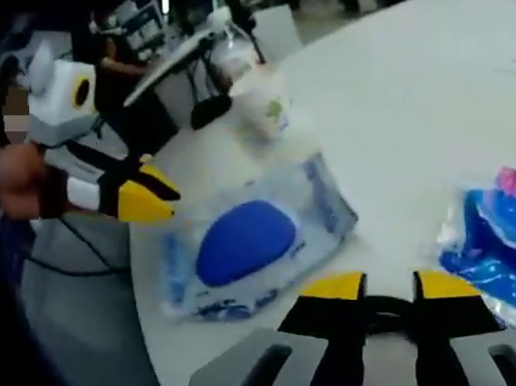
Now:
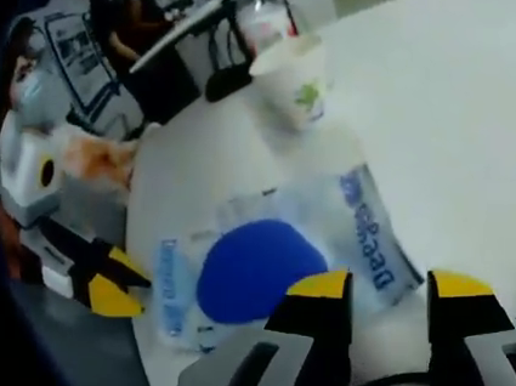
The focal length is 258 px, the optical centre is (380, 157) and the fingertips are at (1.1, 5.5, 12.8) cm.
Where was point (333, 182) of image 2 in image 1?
[297, 168]
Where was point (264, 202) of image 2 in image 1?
[246, 190]
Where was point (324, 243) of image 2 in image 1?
[293, 210]
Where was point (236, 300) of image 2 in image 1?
[229, 266]
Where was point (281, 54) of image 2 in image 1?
[251, 80]
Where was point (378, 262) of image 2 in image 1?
[328, 212]
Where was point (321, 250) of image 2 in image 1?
[291, 217]
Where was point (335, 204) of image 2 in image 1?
[299, 181]
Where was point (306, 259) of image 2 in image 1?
[282, 225]
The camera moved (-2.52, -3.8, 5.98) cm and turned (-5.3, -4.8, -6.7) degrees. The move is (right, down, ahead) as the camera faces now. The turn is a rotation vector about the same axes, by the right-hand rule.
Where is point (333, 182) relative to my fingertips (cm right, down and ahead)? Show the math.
In image 1: (297, 168)
Lens distortion: small
Corrected for the turn = (297, 168) rotated by (5.3, 4.8, 6.7) degrees = (321, 136)
Disparity in y = 136 - 182 = -46 px
Pixels from centre = 136 - 157 = -21 px
Depth = (focal length * move down - pixels from centre * move ahead) / disparity = (258 * (-3.8) - (-21) * 5.98) / (-46) = (-980.4 - (-125.58)) / (-46) = -854.82 / (-46) = 18.6 cm
Right of the camera = (x - centre x) * depth / focal length = (333 - 380) * 18.6 / 258 = -3.4 cm
Down from the camera = (y - centre y) * depth / focal length = (182 - 157) * 18.6 / 258 = 1.8 cm
From the fingertips = (right, down, depth) - fingertips = (-3.4, 1.8, 18.6) - (1.1, 5.5, 12.8) = (-4.5, -3.7, 5.8) cm
Would the fingertips close on that exact spot? no
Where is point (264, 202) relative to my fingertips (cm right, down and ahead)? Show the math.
In image 1: (246, 190)
Lens distortion: large, but it mostly cancels out here
Corrected for the turn = (246, 190) rotated by (5.3, 4.8, 6.7) degrees = (271, 151)
Disparity in y = 151 - 202 = -51 px
Pixels from centre = 151 - 157 = -6 px
Depth = (focal length * move down - pixels from centre * move ahead) / disparity = (258 * (-3.8) - (-6) * 5.98) / (-51) = (-980.4 - (-35.88)) / (-51) = -944.52 / (-51) = 18.5 cm
Right of the camera ≈ -9.1 cm
Down from the camera ≈ 3.5 cm
From the fingertips = (right, down, depth) - fingertips = (-9.1, 3.5, 18.5) - (1.1, 5.5, 12.8) = (-10.2, -2.0, 5.7) cm
Would the fingertips close on that exact spot? no
